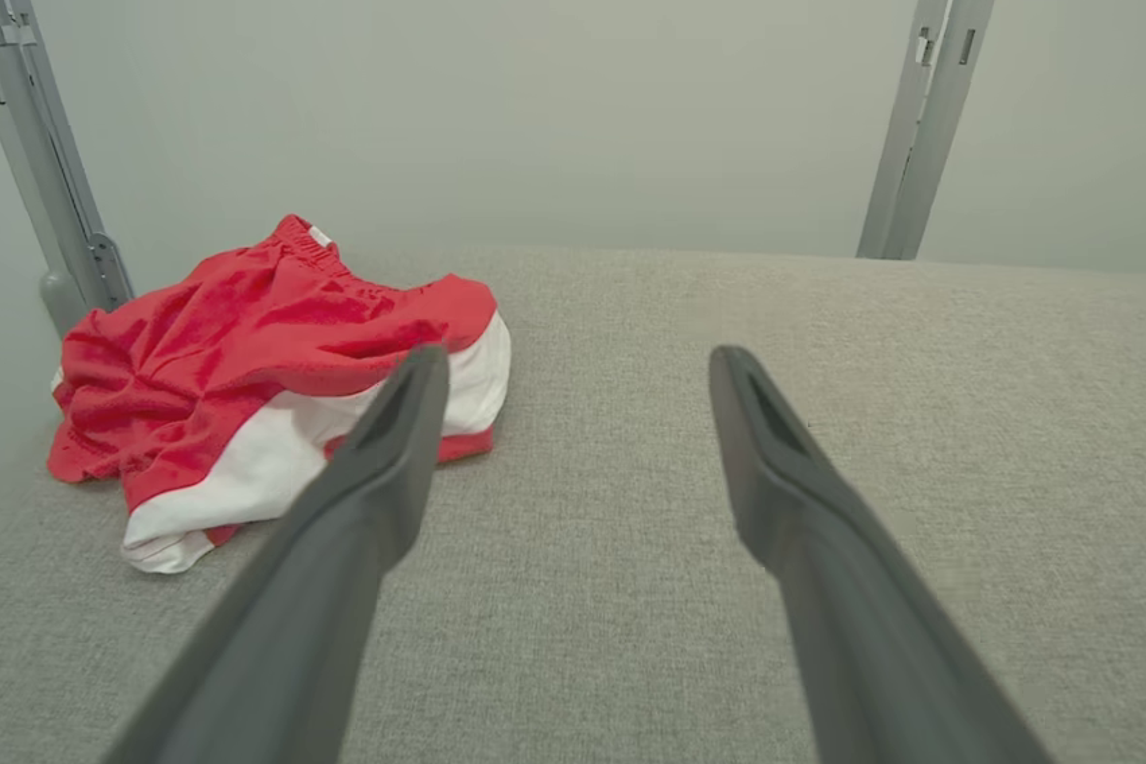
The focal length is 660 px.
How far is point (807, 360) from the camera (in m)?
0.352
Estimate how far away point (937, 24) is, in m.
0.664
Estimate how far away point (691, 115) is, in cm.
72.8
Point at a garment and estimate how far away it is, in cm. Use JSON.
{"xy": [193, 430], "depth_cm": 26.3}
